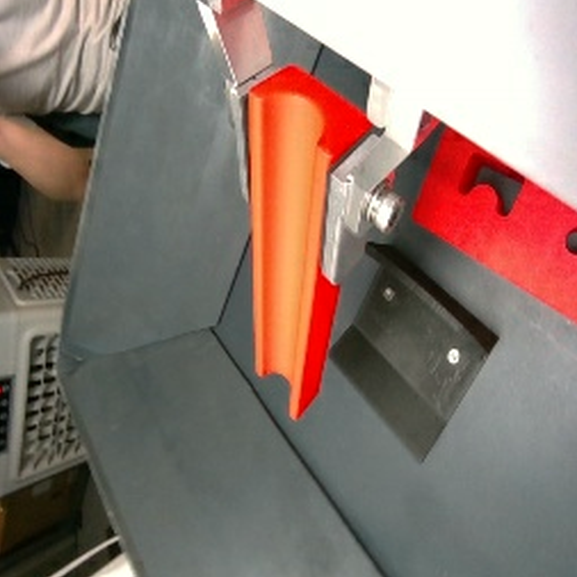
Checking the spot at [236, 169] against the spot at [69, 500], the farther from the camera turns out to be the spot at [69, 500].
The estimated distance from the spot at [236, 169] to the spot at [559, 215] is 34 centimetres.
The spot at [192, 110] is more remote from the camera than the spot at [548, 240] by 17 centimetres.
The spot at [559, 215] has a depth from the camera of 25 centimetres.
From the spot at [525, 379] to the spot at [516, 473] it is 6 centimetres.
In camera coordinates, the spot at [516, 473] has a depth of 31 centimetres.
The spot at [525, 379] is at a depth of 31 centimetres.
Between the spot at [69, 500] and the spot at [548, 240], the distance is 302 centimetres.
